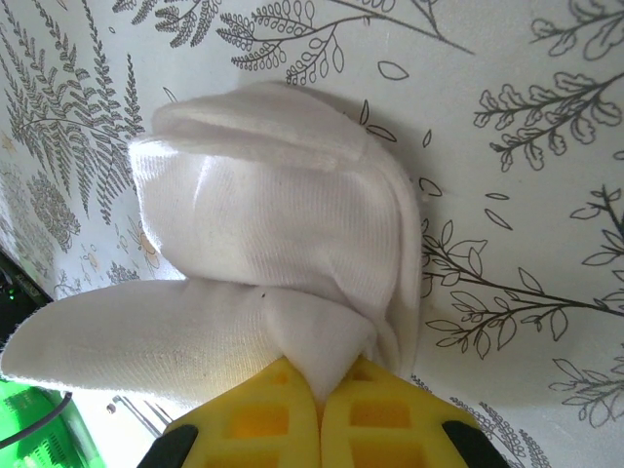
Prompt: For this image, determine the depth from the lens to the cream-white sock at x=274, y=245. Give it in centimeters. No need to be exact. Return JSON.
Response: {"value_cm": 9}

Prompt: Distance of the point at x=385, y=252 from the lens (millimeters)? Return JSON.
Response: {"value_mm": 82}

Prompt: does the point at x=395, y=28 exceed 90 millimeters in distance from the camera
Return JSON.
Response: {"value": false}

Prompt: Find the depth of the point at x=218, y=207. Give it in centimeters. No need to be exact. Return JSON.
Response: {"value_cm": 10}

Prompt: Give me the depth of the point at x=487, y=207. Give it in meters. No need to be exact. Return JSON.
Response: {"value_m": 0.07}

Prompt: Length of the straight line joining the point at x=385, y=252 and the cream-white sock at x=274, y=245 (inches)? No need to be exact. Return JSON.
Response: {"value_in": 1}

